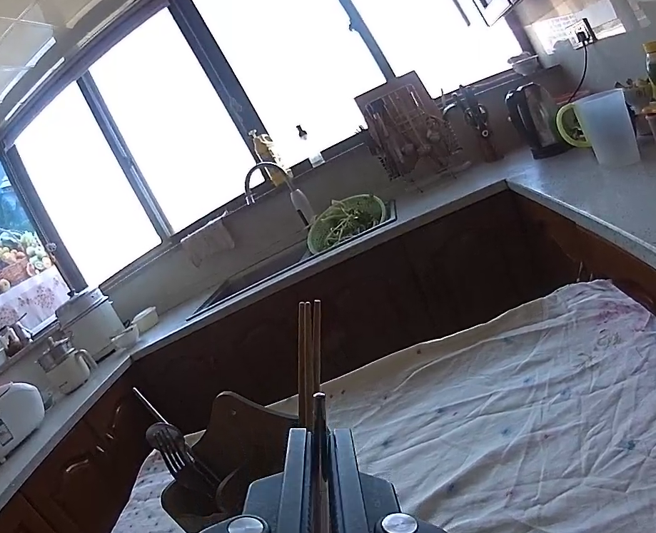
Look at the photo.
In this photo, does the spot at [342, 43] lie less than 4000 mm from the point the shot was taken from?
yes
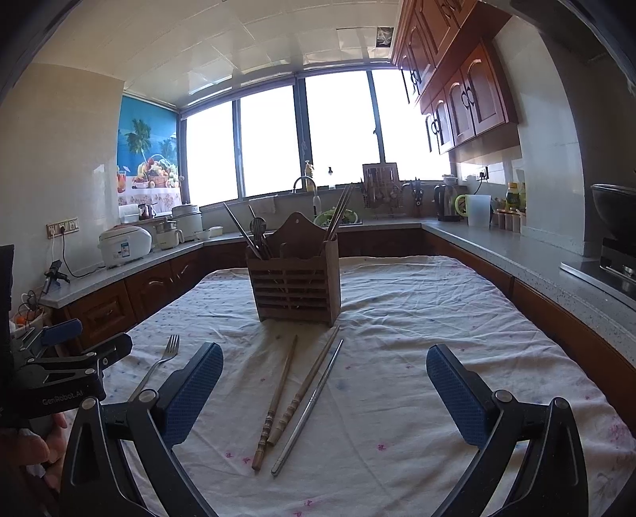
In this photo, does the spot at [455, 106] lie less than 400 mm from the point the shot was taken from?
no
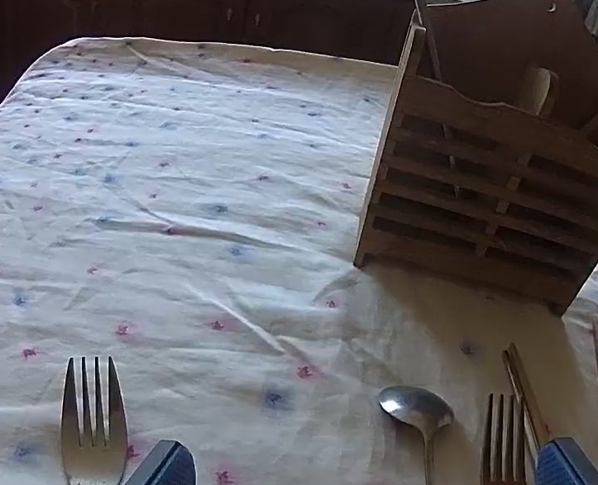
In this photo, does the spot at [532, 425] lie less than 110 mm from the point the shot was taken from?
no
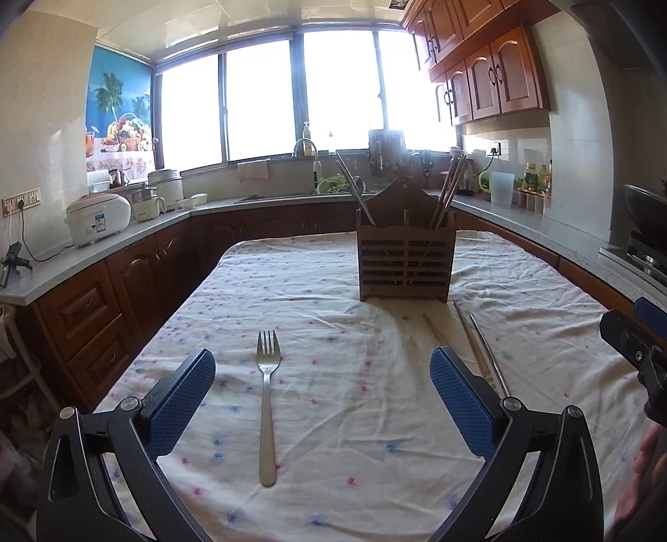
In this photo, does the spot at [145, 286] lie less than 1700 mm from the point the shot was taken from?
yes
